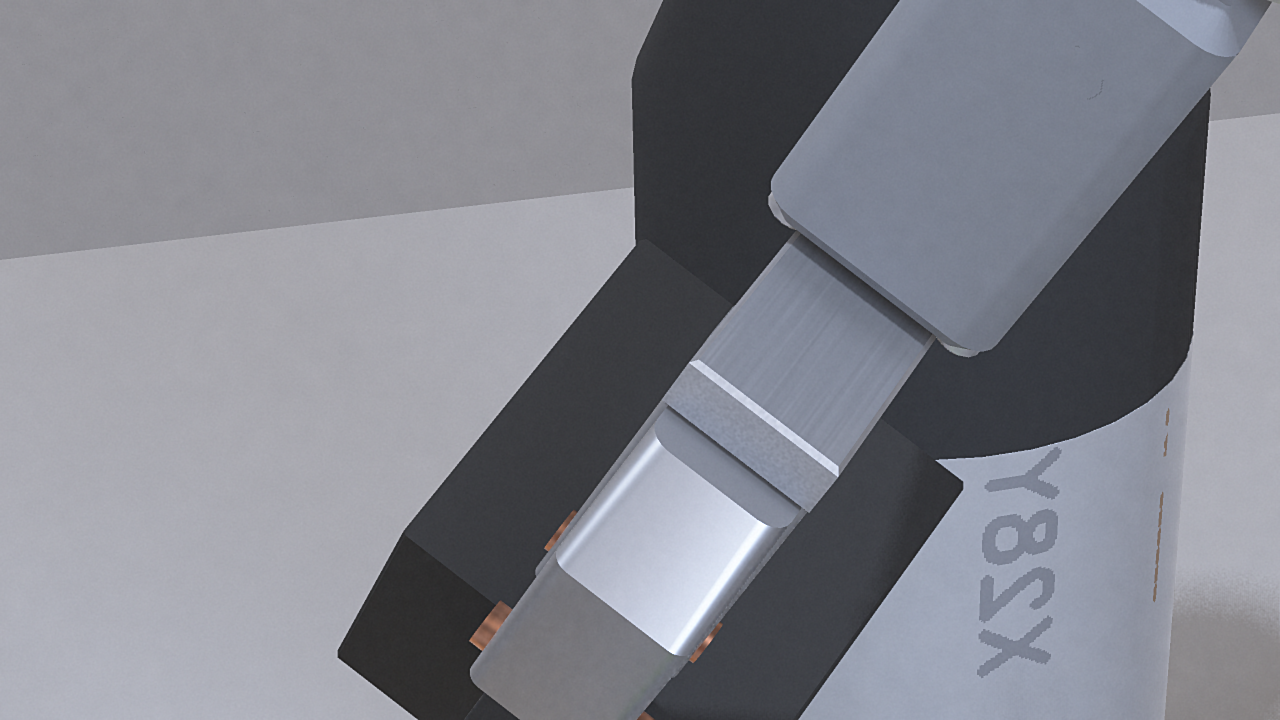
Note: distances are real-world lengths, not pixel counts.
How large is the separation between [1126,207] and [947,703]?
0.241 feet

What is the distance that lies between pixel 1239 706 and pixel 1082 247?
0.236 m

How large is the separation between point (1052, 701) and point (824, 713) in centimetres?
3.1

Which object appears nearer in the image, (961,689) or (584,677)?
(584,677)

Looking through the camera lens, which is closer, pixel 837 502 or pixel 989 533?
pixel 837 502

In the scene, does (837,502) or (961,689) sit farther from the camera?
(961,689)

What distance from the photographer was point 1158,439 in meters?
0.436

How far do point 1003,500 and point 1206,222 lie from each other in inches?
15.02

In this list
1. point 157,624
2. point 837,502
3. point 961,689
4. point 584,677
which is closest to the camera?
point 584,677

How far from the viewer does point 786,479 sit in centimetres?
27.3

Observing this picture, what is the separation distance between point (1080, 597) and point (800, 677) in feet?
0.400

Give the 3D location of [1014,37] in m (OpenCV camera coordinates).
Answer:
(0.030, -0.026, 0.266)

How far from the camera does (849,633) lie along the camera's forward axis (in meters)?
0.325

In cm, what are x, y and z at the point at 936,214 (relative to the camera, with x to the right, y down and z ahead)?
(2.5, -1.2, 27.8)

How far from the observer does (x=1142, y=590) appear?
1.466 feet

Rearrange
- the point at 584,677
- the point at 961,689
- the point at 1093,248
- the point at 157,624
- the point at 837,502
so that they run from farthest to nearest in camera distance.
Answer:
1. the point at 157,624
2. the point at 961,689
3. the point at 1093,248
4. the point at 837,502
5. the point at 584,677

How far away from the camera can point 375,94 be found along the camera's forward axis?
9.687 feet

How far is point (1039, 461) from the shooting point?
422 millimetres

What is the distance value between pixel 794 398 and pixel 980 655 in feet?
0.551

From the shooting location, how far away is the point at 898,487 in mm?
332

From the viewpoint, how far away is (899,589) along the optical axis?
1.407 feet

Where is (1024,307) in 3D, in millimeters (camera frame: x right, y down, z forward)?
(33, -4, 282)

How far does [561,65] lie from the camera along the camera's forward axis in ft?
9.835
